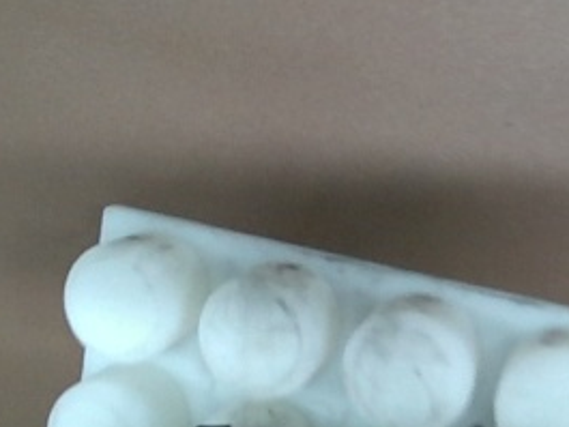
### From this vantage point, how far off is pixel (x=430, y=327)?
A. 154 mm
B. 304 mm
C. 40 mm
D. 78 mm
A. 154 mm

### Give the depth of pixel (x=265, y=166) relative to the camera.
A. 194 mm
B. 314 mm
C. 119 mm
D. 74 mm
A. 194 mm

### Can you tell how far pixel (x=147, y=393) is from the camera?
A. 171 mm
B. 89 mm
A. 171 mm

### What's the depth to pixel (x=552, y=226)?
A. 310 mm
B. 97 mm
C. 173 mm
C. 173 mm

### Say the depth of pixel (x=467, y=71).
A. 175 mm
B. 100 mm
A. 175 mm

### From where this photo was taken, how far away is pixel (x=327, y=219)?
A. 190 mm
B. 105 mm
C. 58 mm
A. 190 mm

### How far off is pixel (x=327, y=219) from pixel (x=265, y=166)?
A. 9 mm
B. 19 mm
C. 5 mm
B. 19 mm

